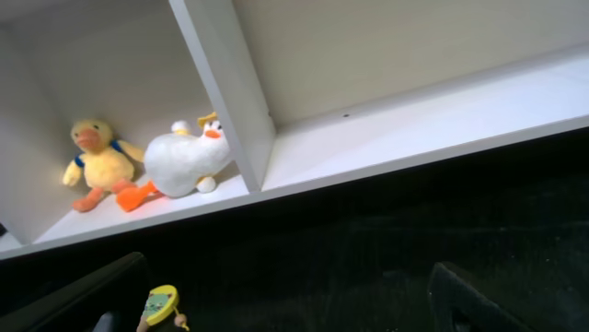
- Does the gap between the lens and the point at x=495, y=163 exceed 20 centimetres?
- yes
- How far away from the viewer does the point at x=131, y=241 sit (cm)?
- 49.0 centimetres
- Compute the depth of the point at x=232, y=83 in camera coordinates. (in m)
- 0.312 metres
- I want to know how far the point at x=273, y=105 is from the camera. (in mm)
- 481 millimetres
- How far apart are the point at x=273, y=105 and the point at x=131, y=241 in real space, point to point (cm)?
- 32.0 centimetres
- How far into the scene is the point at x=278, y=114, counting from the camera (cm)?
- 48.9 centimetres
